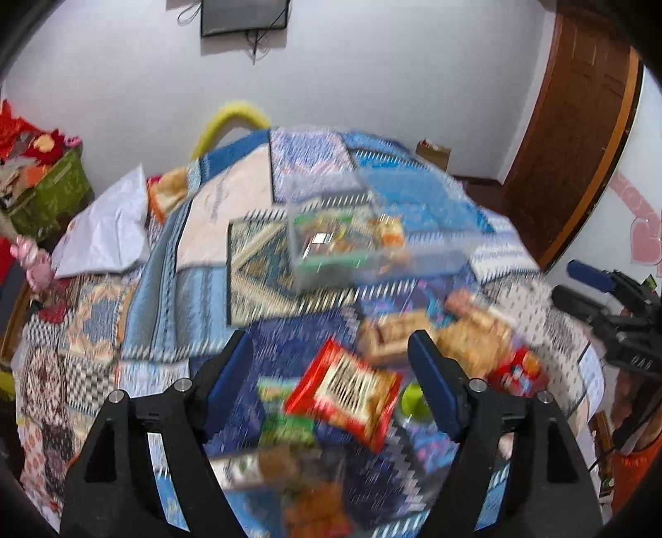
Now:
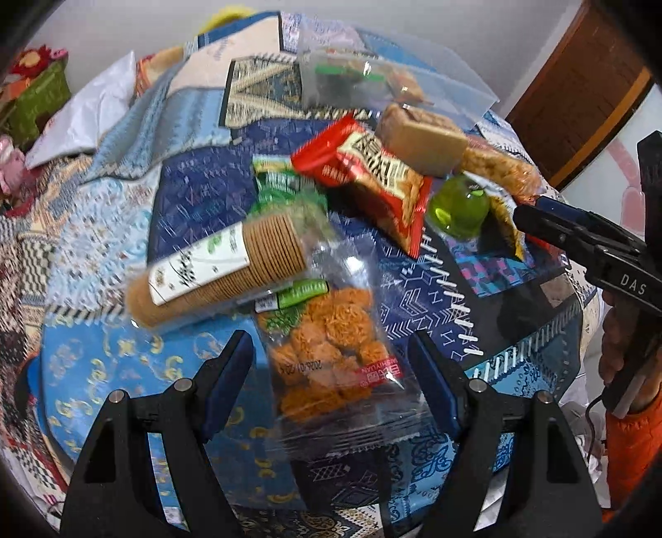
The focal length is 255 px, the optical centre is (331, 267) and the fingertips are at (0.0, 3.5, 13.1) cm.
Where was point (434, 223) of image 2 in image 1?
[401, 414]
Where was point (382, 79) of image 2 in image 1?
[365, 262]
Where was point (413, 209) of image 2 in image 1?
[378, 420]
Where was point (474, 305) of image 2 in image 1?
[422, 477]
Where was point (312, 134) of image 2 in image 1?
[302, 342]
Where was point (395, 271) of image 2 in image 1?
[361, 465]
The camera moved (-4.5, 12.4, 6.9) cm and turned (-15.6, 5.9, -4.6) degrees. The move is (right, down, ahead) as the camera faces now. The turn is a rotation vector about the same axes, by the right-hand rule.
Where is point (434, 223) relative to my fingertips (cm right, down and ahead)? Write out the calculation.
In image 1: (401, 414)
Lens distortion: too large to triangulate
Depth by eye ~ 18.5 cm
Right of the camera ~ 8.0 cm
Down from the camera ~ -3.4 cm
Offset = (right, down, depth) - fingertips = (8.0, -3.4, 18.5) - (0.0, 3.5, 13.1) = (8.0, -6.9, 5.4) cm
Between the fingers? no
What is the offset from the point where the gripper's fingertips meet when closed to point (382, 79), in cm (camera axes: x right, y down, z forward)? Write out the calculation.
In image 1: (365, 262)
Lens distortion: too large to triangulate
Depth by eye ~ 21.6 cm
Right of the camera ~ 5.4 cm
Down from the camera ~ -20.2 cm
Offset = (right, down, depth) - fingertips = (5.4, -20.2, 21.6) - (0.0, 3.5, 13.1) = (5.4, -23.7, 8.5) cm
Between the fingers? no
